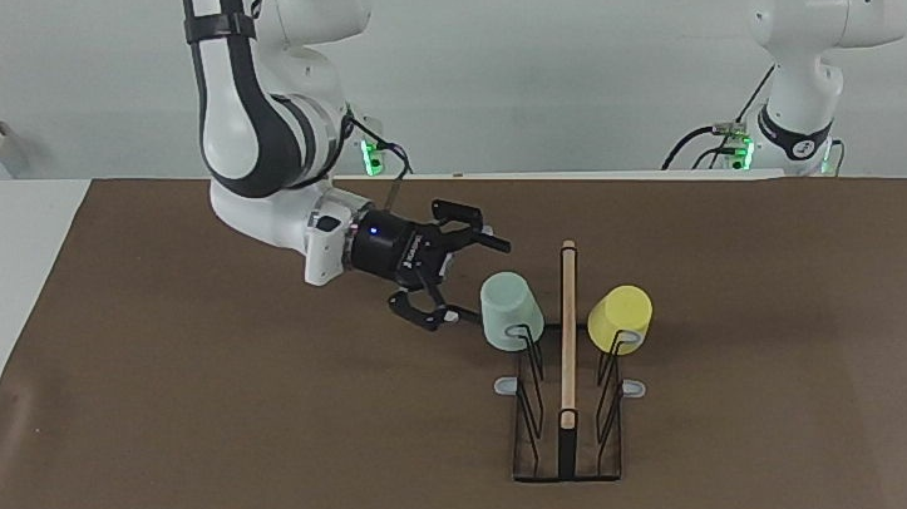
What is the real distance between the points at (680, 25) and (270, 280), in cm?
110.7
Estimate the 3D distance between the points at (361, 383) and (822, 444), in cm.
60.2
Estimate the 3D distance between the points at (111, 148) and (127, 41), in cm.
34.1
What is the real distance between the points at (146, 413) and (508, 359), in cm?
47.0
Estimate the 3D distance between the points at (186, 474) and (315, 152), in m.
0.431
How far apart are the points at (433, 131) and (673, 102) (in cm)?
60.4
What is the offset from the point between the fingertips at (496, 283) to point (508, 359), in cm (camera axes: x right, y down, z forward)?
0.4, 9.3, 15.5
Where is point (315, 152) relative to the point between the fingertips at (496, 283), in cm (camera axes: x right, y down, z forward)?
-19.0, -13.9, -5.8
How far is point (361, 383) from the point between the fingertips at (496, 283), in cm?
26.0
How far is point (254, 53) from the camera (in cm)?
76.3
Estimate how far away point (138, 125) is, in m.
1.866
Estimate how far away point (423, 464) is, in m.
0.955
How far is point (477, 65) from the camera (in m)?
1.781
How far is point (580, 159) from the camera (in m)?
2.044
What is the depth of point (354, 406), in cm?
99.8
